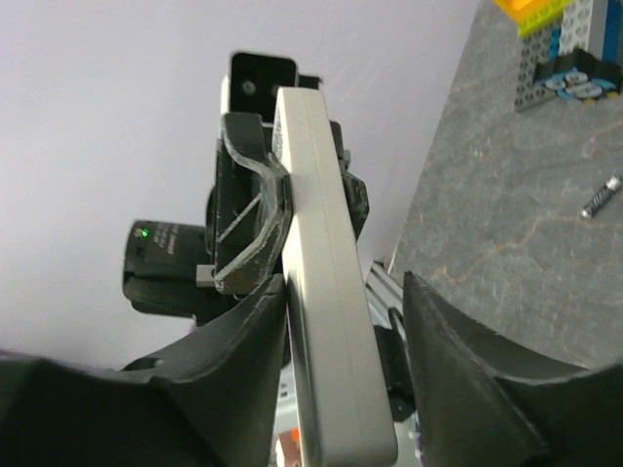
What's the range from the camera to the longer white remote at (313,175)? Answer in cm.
14.5
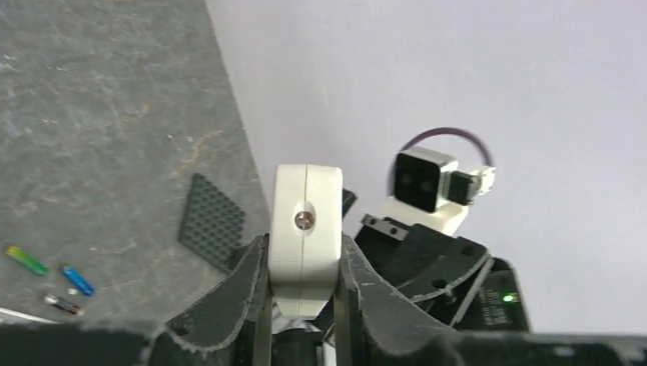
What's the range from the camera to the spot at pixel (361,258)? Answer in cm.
11.9
